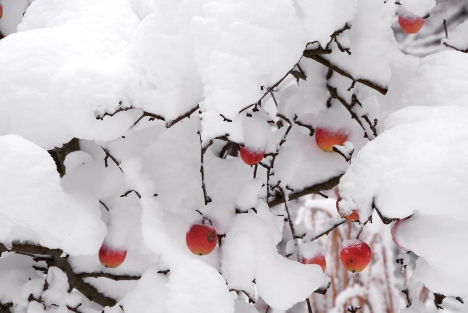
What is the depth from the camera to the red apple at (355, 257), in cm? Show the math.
Edges: (355, 238), (355, 272)
Actual size across the view ≈ 6.7 cm
Apparent size = 272 − 238 = 34 px
Focal length ≈ 1490 px
Depth = focal length × actual size / apparent size = 1490 × 6.7 / 34 = 293.6 cm
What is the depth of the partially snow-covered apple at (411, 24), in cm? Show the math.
Edges: (398, 20), (424, 23)
Actual size across the view ≈ 5.3 cm
Apparent size = √((424 − 398)² + (23 − 20)²) = 26 px
Depth = focal length × actual size / apparent size = 1490 × 5.3 / 26 = 303.7 cm
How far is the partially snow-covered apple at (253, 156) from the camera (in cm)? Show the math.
Edges: (239, 150), (264, 156)
Actual size across the view ≈ 4.9 cm
Apparent size = √((264 − 239)² + (156 − 150)²) = 26 px
Depth = focal length × actual size / apparent size = 1490 × 4.9 / 26 = 280.8 cm
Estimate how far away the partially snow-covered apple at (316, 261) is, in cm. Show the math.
Edges: (302, 259), (326, 269)
Actual size across the view ≈ 5.2 cm
Apparent size = √((326 − 302)² + (269 − 259)²) = 26 px
Depth = focal length × actual size / apparent size = 1490 × 5.2 / 26 = 298.0 cm
